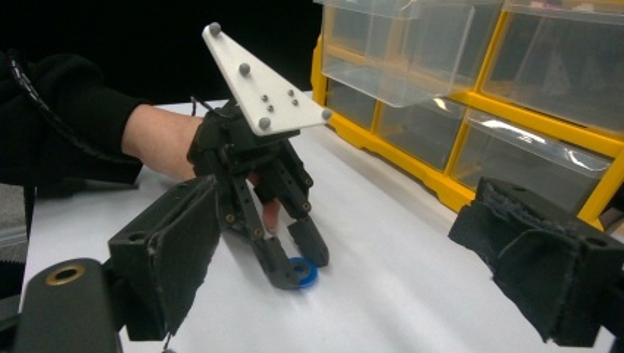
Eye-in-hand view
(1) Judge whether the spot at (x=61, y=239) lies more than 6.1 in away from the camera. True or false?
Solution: true
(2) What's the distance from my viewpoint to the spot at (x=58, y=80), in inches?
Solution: 10.5 in
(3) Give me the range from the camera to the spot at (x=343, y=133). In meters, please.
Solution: 0.473 m
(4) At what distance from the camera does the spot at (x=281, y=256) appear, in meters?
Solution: 0.226 m
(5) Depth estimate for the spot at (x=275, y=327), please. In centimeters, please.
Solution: 21.3 cm
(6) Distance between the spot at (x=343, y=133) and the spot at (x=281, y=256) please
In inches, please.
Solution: 11.1 in
